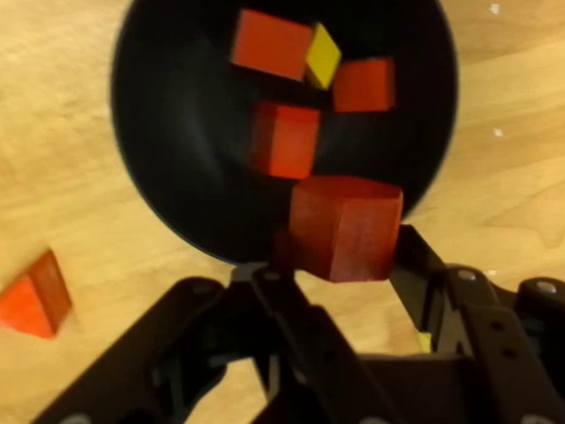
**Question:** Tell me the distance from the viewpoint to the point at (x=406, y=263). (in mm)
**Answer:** I'd say 152 millimeters.

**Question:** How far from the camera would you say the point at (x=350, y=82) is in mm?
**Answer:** It's 262 millimeters away.

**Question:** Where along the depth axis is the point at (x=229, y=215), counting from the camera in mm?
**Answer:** It's roughly 278 millimeters from the lens.

